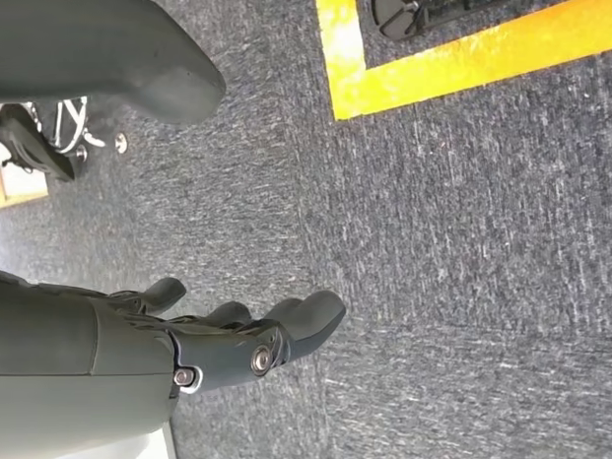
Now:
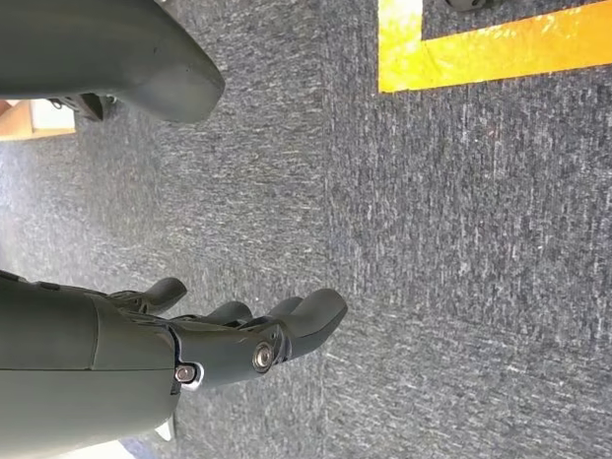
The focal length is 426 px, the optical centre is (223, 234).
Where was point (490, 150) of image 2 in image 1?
[445, 160]
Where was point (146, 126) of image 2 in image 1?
[118, 180]
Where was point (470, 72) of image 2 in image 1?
[414, 92]
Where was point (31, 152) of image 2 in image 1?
[5, 220]
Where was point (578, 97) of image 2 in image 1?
[512, 102]
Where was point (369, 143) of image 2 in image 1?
[333, 168]
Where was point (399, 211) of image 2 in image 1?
[372, 228]
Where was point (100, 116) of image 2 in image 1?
[71, 176]
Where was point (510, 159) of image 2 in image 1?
[464, 165]
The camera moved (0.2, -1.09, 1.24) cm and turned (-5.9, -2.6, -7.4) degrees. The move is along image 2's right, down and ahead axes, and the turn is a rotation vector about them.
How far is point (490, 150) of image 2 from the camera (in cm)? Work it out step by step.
In image 1: (445, 160)
Lens distortion: small
Without the rotation = (445, 160) rotated by (5.9, 2.6, 7.4) degrees = (486, 144)
Disparity in y = 144 − 150 = -6 px, too small to triangulate
Depth ≈ 55.4 cm
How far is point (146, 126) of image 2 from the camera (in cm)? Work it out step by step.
In image 1: (118, 180)
Lens distortion: small
Without the rotation = (118, 180) rotated by (5.9, 2.6, 7.4) degrees = (147, 123)
Disparity in y = 123 − 126 = -3 px, too small to triangulate
Depth ≈ 123.1 cm
